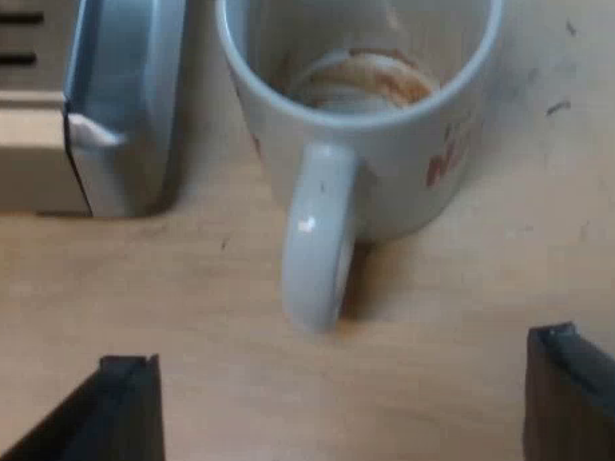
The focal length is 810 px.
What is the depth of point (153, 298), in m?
0.306
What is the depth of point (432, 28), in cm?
29.0
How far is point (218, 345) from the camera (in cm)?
29.9
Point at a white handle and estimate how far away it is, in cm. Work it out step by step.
Pixel: (318, 237)
Edge pixels: (305, 326), (335, 146)
Size in the image = √((335 − 305)² + (326 − 146)²) = 182 px
Physical size ≈ 5.5 cm
Distance = focal length × physical size / size in the image = 810 × 5.5 / 182 = 24.5 cm
